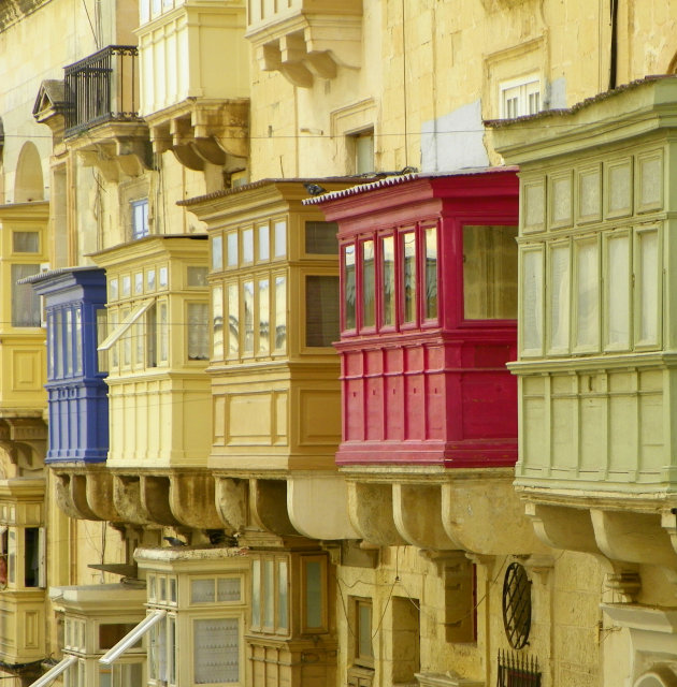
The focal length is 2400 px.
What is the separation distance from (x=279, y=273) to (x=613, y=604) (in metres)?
6.46

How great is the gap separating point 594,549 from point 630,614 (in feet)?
2.03

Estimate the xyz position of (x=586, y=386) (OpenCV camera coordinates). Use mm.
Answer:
(1765, 310, 17109)

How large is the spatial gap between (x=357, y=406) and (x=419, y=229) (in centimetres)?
197

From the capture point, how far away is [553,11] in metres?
21.2

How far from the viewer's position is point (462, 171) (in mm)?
20125

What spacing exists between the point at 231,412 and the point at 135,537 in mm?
7299

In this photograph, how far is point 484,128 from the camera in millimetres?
22562

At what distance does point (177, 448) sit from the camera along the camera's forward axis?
2645 cm

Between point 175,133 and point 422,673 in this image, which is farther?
point 175,133

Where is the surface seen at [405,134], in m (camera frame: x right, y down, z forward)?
(0.68, -2.11, 24.28)

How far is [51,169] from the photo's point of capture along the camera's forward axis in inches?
1428

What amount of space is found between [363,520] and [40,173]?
62.4 ft

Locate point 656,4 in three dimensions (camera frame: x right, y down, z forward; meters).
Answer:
(2.56, -2.73, 19.36)

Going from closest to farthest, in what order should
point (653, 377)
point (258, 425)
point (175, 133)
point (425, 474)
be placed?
1. point (653, 377)
2. point (425, 474)
3. point (258, 425)
4. point (175, 133)

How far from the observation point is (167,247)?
2683 cm

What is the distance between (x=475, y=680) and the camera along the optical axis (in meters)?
22.5

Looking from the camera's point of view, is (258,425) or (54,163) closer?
(258,425)

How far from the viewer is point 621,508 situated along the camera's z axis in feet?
54.7

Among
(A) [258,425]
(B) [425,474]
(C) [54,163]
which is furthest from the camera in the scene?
(C) [54,163]

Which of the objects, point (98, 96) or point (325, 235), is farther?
point (98, 96)

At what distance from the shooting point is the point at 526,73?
21.8 metres

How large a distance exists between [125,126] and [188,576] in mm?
7327
